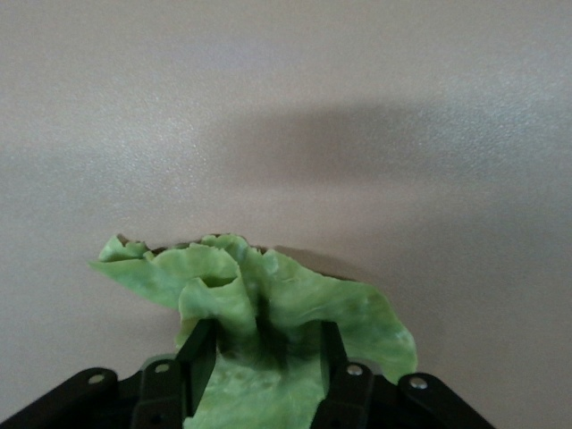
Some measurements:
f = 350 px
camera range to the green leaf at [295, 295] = 5.4 in.
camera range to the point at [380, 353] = 5.7 in.
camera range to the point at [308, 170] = 5.5 in.
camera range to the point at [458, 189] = 5.5 in.
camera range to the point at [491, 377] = 6.2 in.
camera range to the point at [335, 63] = 5.2 in.
